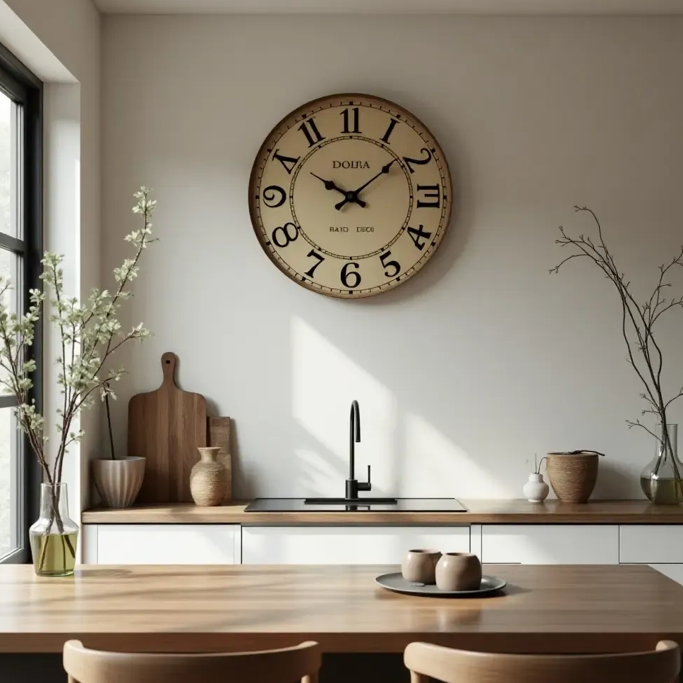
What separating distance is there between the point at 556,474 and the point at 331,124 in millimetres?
1697

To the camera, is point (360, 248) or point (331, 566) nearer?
point (331, 566)

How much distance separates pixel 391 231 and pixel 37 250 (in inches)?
55.1

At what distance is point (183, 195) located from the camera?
385 cm

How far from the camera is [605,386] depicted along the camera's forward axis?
3.82 m

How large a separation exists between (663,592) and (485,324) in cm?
190

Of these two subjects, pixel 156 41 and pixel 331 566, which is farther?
pixel 156 41

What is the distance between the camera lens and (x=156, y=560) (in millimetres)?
3380

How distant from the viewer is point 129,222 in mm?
3845

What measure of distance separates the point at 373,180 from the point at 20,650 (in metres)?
2.56

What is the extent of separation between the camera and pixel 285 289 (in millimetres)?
3850

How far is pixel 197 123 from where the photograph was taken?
3853 millimetres

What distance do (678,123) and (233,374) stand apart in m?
2.14

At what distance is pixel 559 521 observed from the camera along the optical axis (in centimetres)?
334

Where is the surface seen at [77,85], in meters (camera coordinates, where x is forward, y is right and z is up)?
(3.54, -1.02, 0.99)

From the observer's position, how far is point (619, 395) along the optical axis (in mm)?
3814

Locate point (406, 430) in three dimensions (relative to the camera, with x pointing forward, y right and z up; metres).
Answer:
(3.82, 0.27, -0.37)

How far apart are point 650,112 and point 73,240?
2.42 metres

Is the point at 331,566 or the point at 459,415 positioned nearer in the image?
the point at 331,566

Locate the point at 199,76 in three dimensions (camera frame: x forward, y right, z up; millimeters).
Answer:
(3862, -600, 1118)

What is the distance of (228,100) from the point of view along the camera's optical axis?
386 cm
